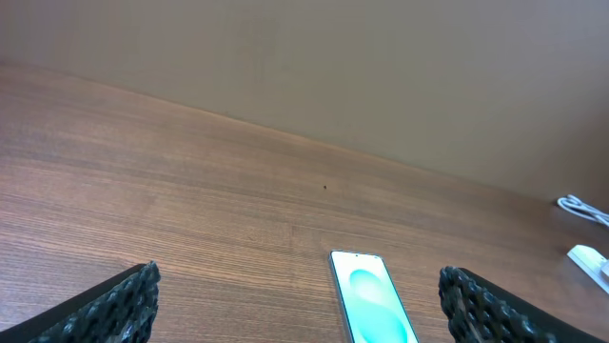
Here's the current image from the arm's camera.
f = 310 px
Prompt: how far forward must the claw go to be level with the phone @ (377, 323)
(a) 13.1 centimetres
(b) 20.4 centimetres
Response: a

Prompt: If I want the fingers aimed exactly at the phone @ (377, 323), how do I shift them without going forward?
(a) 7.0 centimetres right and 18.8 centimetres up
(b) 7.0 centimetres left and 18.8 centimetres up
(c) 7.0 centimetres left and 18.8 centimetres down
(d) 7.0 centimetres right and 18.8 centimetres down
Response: d

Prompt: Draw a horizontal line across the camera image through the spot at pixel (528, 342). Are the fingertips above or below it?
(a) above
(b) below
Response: a

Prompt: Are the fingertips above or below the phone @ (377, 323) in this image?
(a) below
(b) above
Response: b

